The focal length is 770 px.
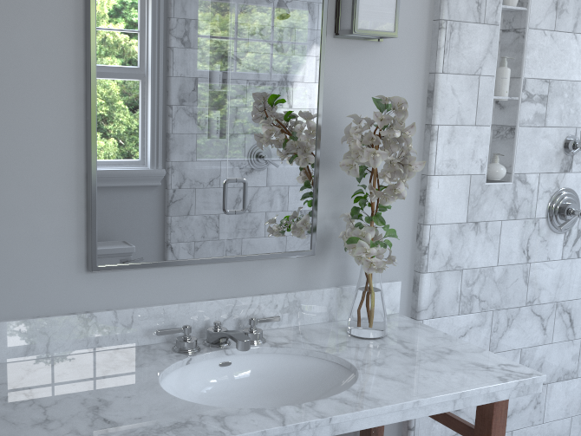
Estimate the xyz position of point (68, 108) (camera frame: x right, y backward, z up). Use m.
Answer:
(-0.56, -1.93, 0.28)

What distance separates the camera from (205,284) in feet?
7.23

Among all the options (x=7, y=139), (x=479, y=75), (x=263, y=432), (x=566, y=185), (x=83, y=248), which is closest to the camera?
(x=263, y=432)

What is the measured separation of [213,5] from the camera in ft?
6.76

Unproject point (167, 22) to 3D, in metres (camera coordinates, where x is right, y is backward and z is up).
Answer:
(-0.32, -2.00, 0.51)

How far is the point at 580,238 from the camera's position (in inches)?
190

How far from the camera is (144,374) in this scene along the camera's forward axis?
1.90 m

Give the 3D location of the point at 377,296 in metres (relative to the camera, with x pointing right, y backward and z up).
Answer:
(0.26, -2.27, -0.23)

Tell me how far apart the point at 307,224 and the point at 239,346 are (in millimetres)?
482

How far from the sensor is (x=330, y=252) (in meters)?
2.41

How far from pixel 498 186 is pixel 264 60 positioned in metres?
3.31

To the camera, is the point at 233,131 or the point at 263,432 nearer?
the point at 263,432

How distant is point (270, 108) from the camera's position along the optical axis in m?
2.19

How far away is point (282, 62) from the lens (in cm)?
219

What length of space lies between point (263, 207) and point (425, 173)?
0.60 meters

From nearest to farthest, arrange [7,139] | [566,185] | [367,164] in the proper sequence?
1. [7,139]
2. [367,164]
3. [566,185]

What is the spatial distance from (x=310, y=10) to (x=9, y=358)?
4.11 ft

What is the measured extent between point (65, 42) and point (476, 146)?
388 centimetres

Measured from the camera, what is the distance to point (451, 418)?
2.17 meters

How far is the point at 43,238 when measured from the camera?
76.6 inches

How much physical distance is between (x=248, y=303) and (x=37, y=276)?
62 cm

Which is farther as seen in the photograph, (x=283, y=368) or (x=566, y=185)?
(x=566, y=185)

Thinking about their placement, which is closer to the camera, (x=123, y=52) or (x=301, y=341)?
(x=123, y=52)
